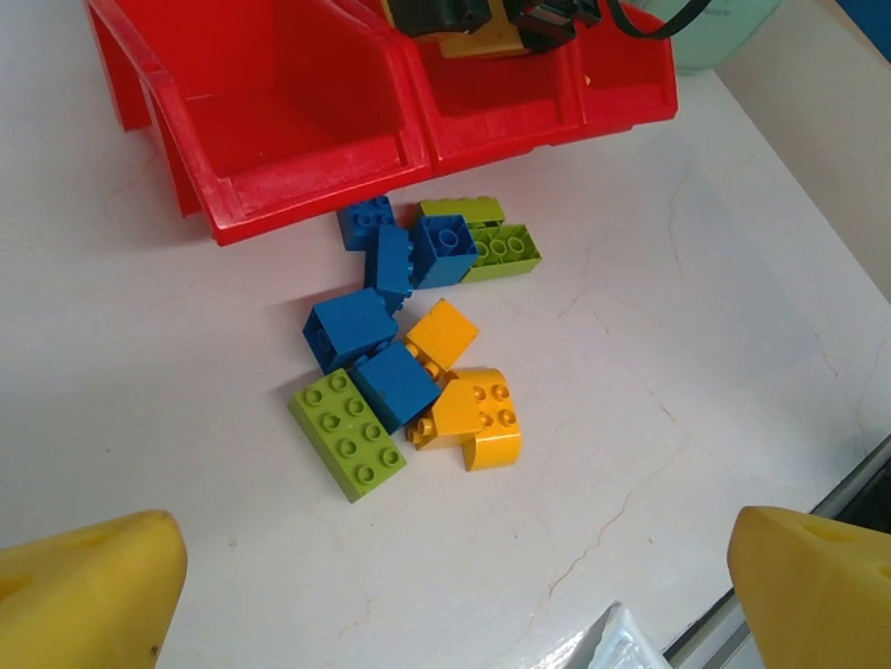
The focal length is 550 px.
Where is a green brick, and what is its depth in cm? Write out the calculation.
Pixel: (348, 435)
Edges: (313, 385), (380, 484)
Apparent size = √((380 − 313)² + (484 − 385)²) = 120 px
Actual size ≈ 6.1 cm
Distance from the camera = focal length × actual size ÷ apparent size = 550 × 6.1 ÷ 120 = 28.0 cm
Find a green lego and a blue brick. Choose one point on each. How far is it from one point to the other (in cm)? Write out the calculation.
Green lego: at (508, 254), depth ≈ 38.2 cm
Blue brick: at (351, 324), depth ≈ 29.9 cm
Offset in the image plane ≈ 10.8 cm
Depth offset = 38.2 − 29.9 = 8.3 cm
Straight-line distance = √(offset in the image plane² + depth offset²) = √(10.8² + 8.3²) = 13.6 cm
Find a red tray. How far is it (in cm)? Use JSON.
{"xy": [293, 110], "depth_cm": 37.0}
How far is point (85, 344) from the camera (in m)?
0.269
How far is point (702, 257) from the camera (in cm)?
52.0
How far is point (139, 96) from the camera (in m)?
0.316
